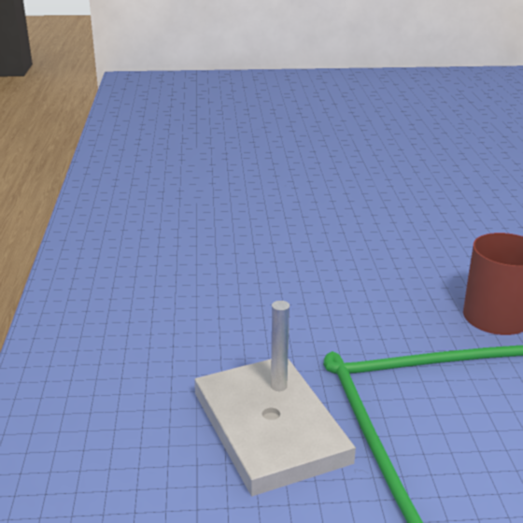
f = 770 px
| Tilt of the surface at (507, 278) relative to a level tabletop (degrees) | 90° |
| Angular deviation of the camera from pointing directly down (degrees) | 60° |
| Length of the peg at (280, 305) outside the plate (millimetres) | 54 mm |
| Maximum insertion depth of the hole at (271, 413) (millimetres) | 4 mm |
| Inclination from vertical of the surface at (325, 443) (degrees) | 90° |
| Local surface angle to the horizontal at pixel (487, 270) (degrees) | 90° |
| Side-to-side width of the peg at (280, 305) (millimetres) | 9 mm |
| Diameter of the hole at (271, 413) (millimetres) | 10 mm |
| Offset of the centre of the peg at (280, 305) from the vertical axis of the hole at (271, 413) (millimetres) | 24 mm |
